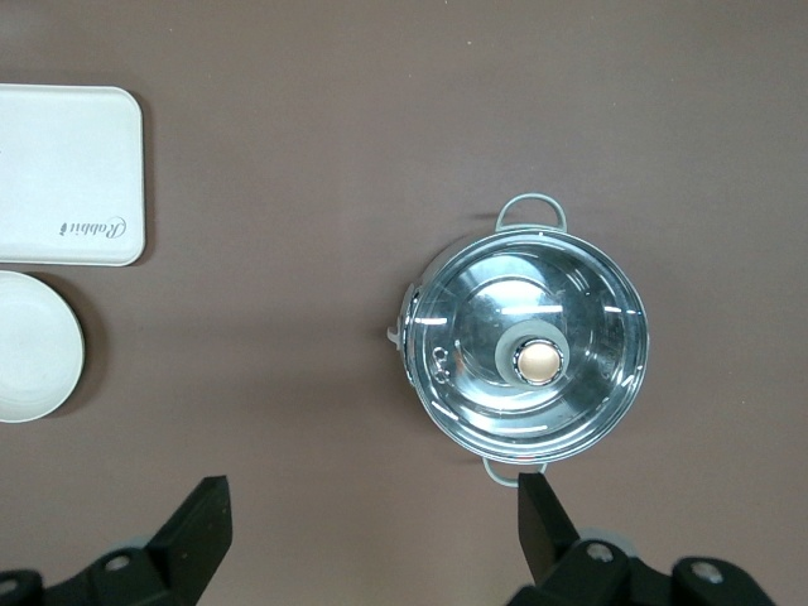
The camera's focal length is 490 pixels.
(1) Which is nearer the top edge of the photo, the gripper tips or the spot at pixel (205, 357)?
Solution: The spot at pixel (205, 357) is nearer the top of the photo than the gripper tips.
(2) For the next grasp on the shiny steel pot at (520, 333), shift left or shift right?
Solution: Hmm, right.
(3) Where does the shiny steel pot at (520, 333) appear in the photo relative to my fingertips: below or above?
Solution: The shiny steel pot at (520, 333) appears above the fingertips in the photo.
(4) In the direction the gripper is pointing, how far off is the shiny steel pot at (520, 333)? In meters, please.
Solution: Something like 0.293 m.
